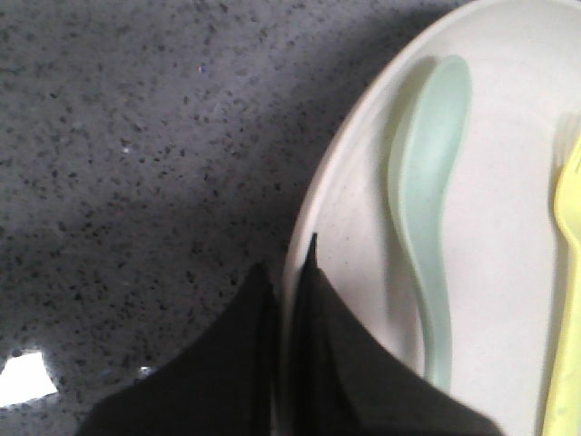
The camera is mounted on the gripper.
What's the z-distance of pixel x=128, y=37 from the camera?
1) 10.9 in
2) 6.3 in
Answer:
2) 6.3 in
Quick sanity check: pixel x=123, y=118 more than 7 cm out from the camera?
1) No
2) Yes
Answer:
2) Yes
